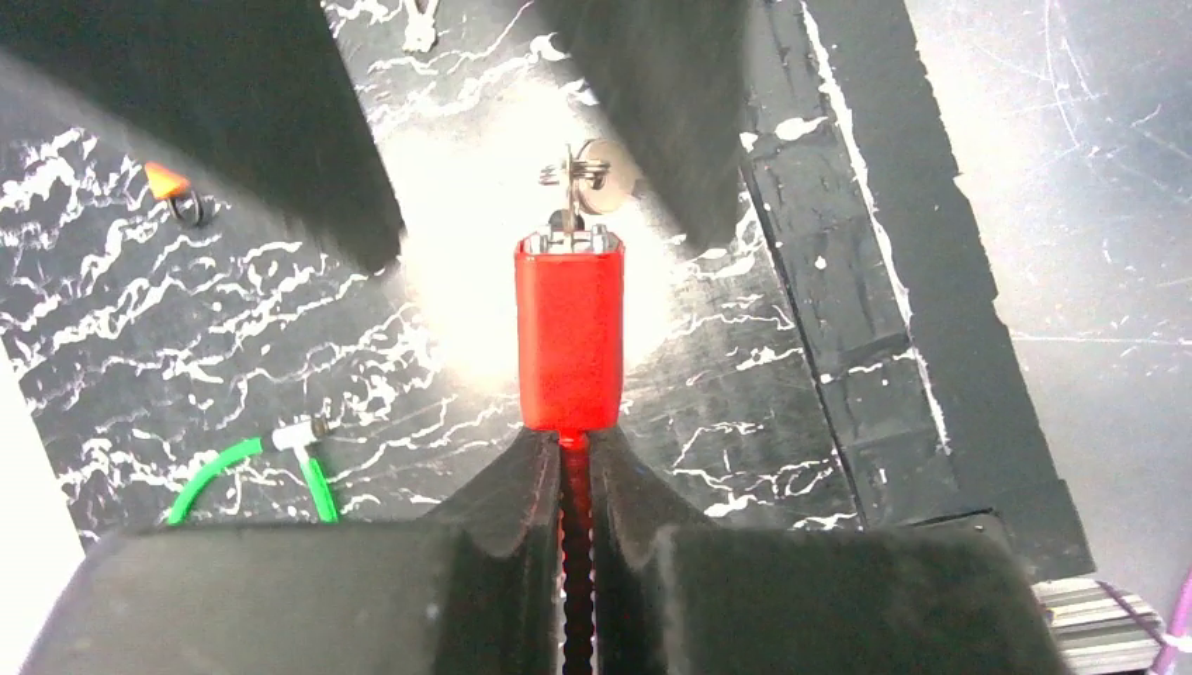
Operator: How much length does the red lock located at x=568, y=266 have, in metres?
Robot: 0.033 m
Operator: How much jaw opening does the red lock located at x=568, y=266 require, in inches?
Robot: 0.7 in
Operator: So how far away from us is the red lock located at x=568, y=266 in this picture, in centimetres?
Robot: 9.7 cm
